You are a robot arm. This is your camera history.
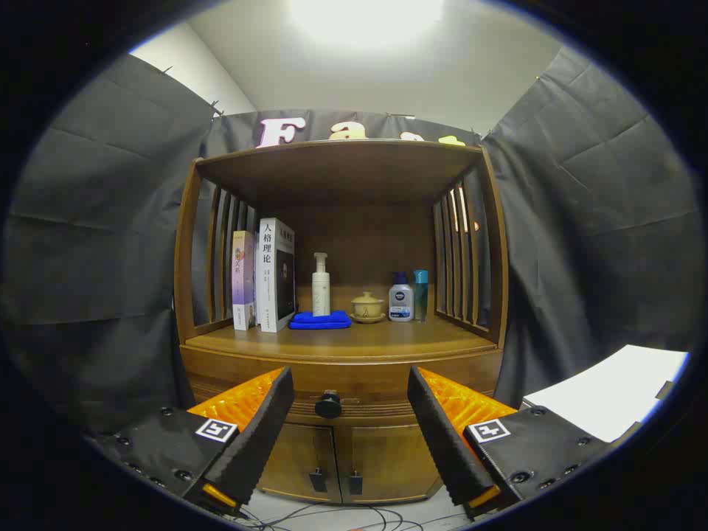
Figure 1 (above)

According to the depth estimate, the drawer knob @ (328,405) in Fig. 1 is 0.262 m from the camera.
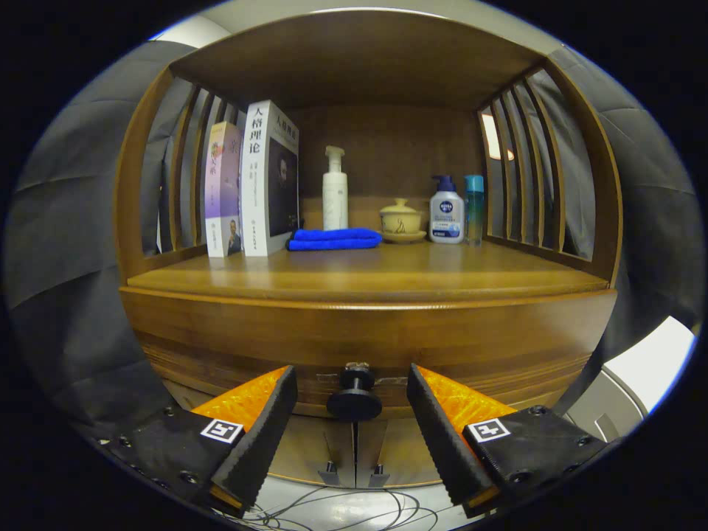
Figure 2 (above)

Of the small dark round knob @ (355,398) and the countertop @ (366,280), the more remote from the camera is the countertop.
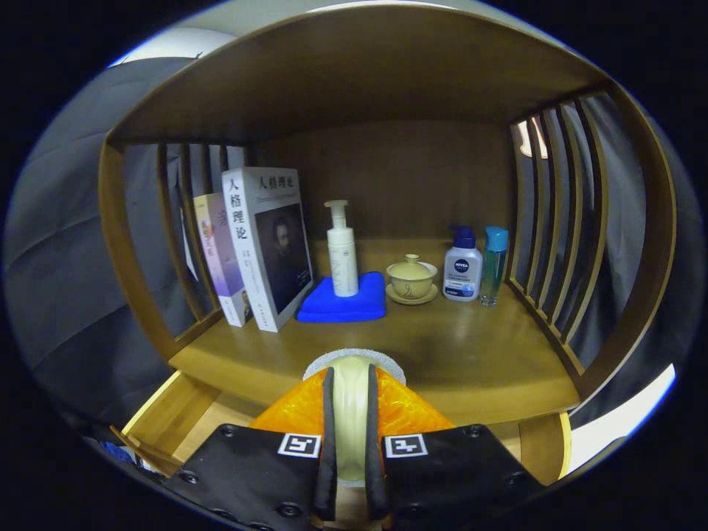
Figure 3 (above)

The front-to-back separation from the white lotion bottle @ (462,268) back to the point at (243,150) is 0.069 m.
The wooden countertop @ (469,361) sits 0.240 m from the camera.
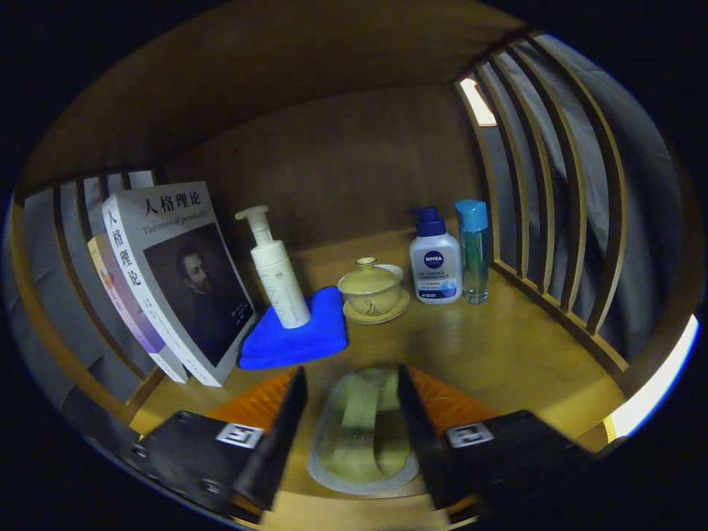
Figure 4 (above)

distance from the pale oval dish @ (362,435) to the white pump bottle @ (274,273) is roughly 0.225 m
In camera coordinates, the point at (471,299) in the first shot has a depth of 0.446 m.
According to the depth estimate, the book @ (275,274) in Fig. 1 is 0.486 m from the camera.
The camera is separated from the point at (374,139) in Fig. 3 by 0.400 m.
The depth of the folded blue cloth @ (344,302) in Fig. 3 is 0.369 m.
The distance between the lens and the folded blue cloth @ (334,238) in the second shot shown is 0.348 m.
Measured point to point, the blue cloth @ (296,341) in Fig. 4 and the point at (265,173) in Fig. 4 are 0.280 m apart.
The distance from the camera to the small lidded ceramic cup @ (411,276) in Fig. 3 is 0.359 m.
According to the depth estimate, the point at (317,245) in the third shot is 0.498 m from the camera.
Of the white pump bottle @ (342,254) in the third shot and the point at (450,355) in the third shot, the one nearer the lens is the point at (450,355) in the third shot.
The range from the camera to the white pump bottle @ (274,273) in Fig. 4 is 0.277 m.
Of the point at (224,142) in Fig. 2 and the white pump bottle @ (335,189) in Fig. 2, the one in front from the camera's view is the point at (224,142) in Fig. 2.
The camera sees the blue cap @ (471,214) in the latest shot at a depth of 0.235 m.
